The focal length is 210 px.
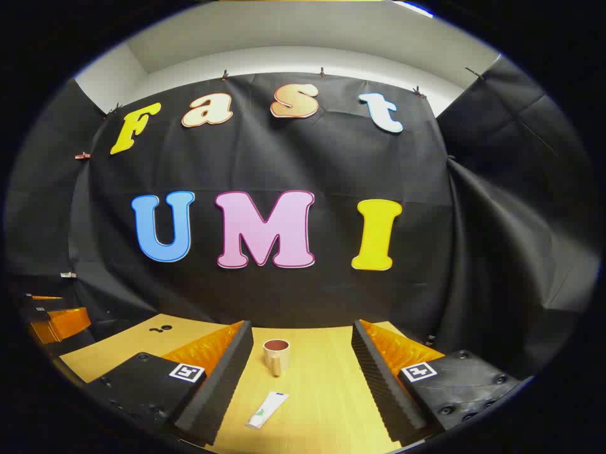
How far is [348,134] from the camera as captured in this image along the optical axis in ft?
2.375

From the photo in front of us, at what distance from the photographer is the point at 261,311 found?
759 millimetres

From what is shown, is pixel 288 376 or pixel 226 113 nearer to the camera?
pixel 288 376

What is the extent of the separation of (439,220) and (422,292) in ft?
1.212

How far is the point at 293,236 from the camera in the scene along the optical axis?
2.365ft

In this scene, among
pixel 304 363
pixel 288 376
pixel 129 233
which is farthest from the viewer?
pixel 129 233

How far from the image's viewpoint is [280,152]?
72.0 centimetres

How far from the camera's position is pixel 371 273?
2.464 ft

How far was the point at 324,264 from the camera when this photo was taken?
74.2 centimetres

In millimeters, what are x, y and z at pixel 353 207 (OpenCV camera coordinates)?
(187, -81, 728)

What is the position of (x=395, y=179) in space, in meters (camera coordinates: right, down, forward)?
(0.370, -0.218, 0.733)

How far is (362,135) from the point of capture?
2.387ft

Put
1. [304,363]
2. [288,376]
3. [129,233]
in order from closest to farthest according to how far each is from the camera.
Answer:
[288,376] → [304,363] → [129,233]

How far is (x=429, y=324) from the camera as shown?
761 mm

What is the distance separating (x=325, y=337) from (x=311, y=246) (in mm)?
420

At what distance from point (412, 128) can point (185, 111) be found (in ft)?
3.454

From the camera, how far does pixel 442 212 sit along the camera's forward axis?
2.420ft

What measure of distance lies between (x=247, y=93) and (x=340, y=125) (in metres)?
0.468

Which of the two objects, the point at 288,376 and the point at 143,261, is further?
the point at 143,261

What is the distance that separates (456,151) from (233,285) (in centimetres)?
124.0

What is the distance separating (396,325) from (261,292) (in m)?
0.652

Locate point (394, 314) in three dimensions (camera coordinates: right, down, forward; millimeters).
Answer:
(414, 444, 770)
